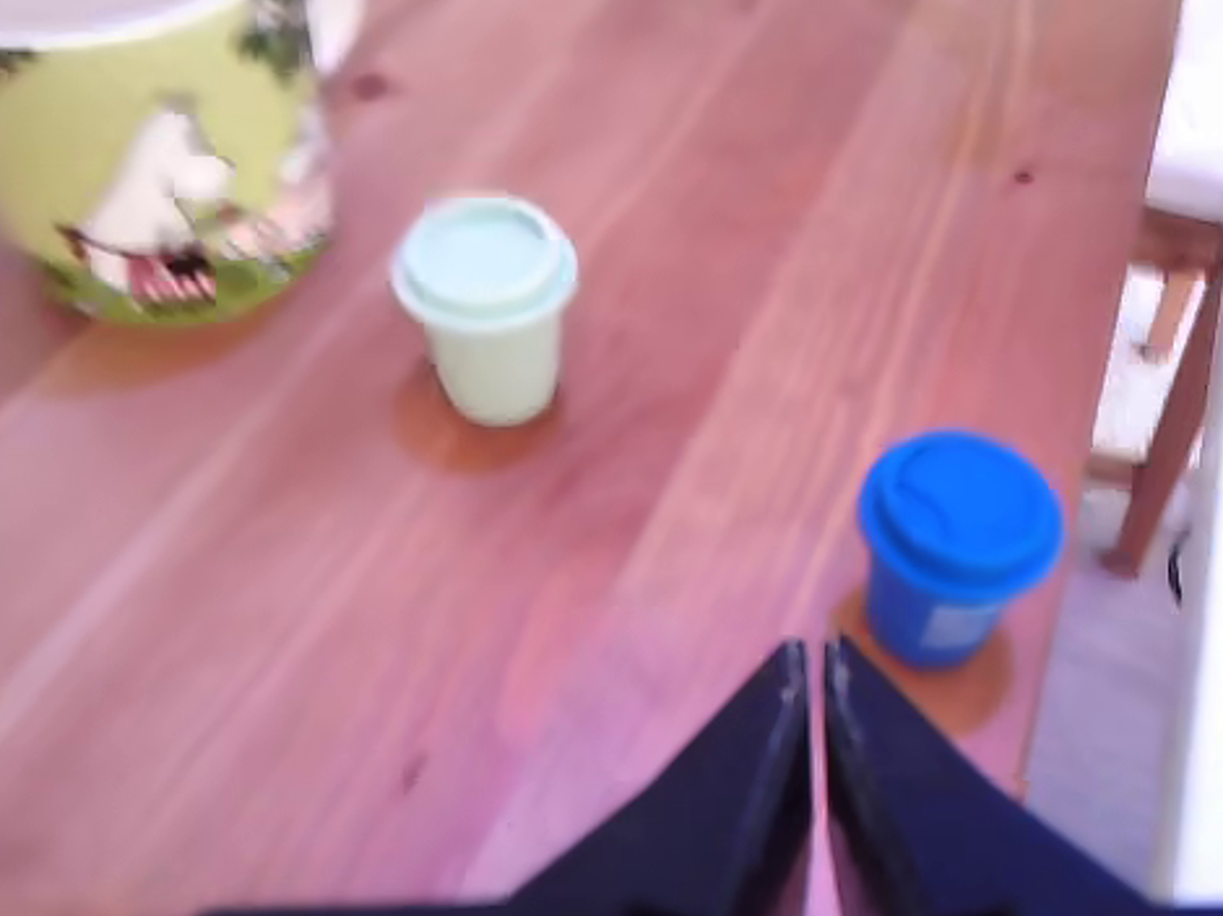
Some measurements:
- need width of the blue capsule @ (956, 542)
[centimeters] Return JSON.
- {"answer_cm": 3.4}
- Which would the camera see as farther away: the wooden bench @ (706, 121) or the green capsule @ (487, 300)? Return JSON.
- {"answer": "wooden bench"}
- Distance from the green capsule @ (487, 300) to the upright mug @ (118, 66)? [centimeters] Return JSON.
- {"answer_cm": 7.8}
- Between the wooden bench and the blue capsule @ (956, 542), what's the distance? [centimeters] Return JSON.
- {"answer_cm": 18.5}
